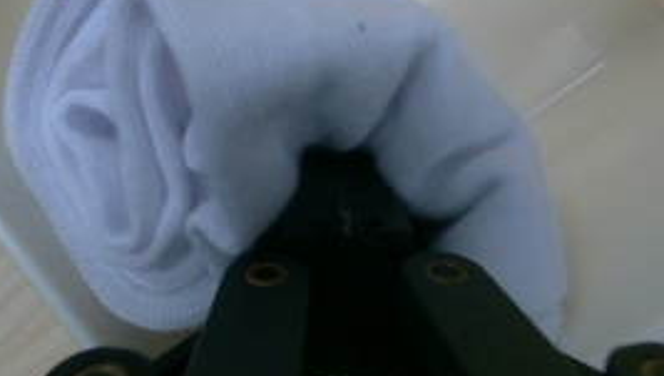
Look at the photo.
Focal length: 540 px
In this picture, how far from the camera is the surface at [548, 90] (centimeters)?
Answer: Approximately 13.9 cm.
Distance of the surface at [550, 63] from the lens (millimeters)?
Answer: Approximately 137 mm.
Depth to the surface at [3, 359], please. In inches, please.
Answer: Approximately 6.5 in.
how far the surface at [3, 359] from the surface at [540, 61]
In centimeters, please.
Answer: Approximately 18.0 cm.
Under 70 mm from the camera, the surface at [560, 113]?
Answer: No.
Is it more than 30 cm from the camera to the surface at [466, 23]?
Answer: No.
